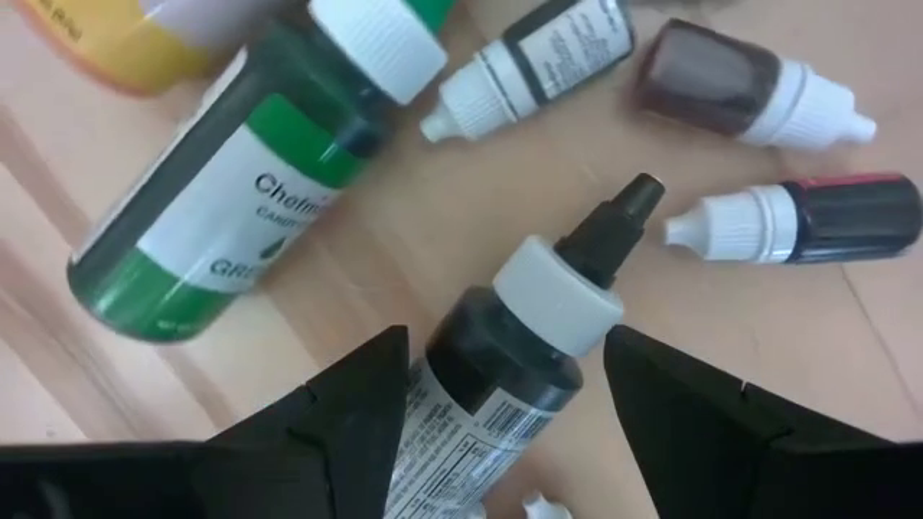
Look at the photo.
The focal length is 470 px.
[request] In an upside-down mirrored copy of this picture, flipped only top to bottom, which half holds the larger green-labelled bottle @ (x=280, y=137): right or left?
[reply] Left
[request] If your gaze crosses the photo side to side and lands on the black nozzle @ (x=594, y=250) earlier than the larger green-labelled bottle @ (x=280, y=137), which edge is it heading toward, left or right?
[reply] Left
